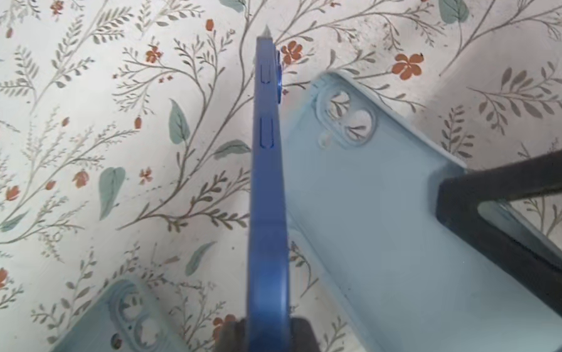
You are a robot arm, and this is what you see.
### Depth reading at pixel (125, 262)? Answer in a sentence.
The estimated depth of pixel (125, 262) from the camera is 27.0 cm.

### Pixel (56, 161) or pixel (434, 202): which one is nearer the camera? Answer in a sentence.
Of pixel (56, 161) and pixel (434, 202), nearest the camera position is pixel (434, 202).

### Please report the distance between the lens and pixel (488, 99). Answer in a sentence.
The distance from the camera to pixel (488, 99) is 24.5 cm.

